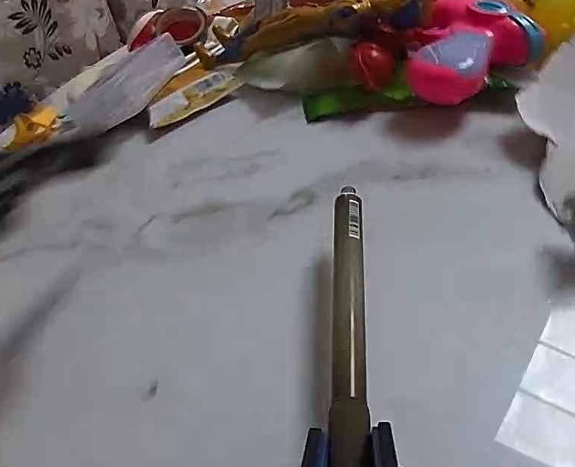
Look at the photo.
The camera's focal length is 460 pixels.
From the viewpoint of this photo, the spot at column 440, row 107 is 10.3 in away.
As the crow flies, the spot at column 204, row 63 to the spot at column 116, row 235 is 6.3 in.
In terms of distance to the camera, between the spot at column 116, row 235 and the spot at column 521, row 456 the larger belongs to the spot at column 116, row 235.
